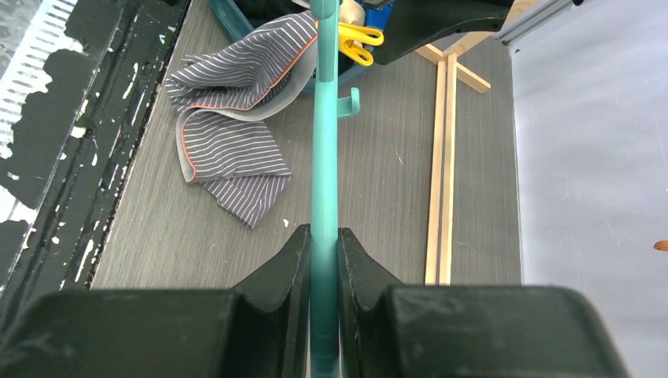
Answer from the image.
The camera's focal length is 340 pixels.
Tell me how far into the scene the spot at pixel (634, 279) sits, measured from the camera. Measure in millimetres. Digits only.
551

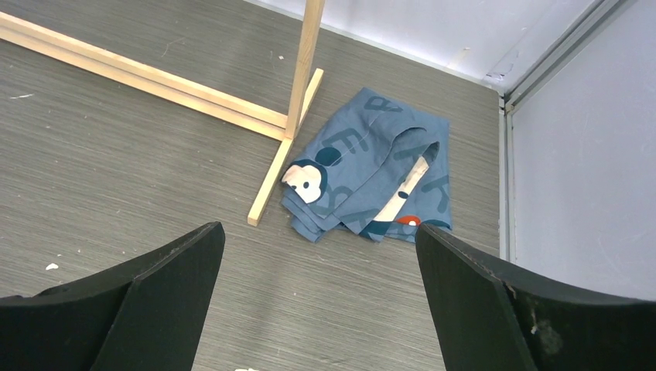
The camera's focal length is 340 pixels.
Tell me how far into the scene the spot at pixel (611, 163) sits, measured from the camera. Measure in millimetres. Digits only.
400

